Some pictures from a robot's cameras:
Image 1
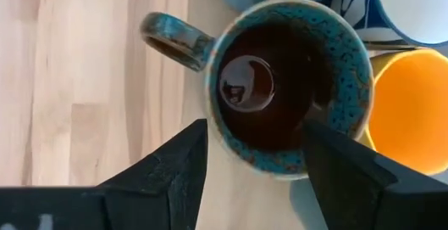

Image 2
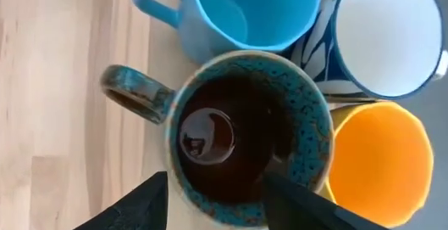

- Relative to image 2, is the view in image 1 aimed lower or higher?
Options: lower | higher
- lower
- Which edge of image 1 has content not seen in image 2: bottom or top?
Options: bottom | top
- bottom
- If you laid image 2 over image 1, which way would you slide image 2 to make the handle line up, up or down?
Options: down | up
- up
